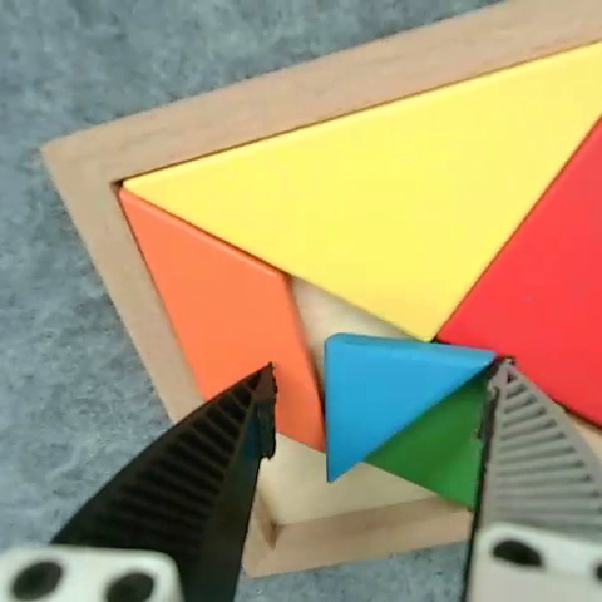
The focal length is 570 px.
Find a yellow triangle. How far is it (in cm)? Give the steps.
Location: (388, 203)
Opposite edges: (391, 103), (452, 311)
Size in pixels = √((452 − 391)² + (311 − 103)²) = 217 px
True size ≈ 4.2 cm
Depth = focal length × true size ÷ size in pixels = 570 × 4.2 ÷ 217 = 11.0 cm
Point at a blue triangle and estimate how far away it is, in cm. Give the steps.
Location: (383, 381)
Opposite edges: (349, 333), (414, 420)
Size in pixels = √((414 − 349)² + (420 − 333)²) = 109 px
True size ≈ 2.2 cm
Depth = focal length × true size ÷ size in pixels = 570 × 2.2 ÷ 109 = 11.5 cm
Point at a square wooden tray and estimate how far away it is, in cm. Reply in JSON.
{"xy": [310, 521], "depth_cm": 15.3}
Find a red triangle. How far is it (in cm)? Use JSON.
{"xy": [575, 300], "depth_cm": 11.3}
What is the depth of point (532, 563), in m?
0.073
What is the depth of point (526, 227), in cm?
10.6
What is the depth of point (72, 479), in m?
0.151
